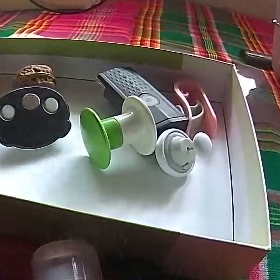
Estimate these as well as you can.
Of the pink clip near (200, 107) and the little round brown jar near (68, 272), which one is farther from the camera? pink clip
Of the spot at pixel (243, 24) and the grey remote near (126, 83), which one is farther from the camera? spot at pixel (243, 24)
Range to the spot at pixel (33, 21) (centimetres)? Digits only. 34.4
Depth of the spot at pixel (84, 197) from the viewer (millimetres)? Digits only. 150
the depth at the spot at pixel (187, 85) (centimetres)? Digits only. 21.0
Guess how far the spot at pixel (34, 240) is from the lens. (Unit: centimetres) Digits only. 12.2
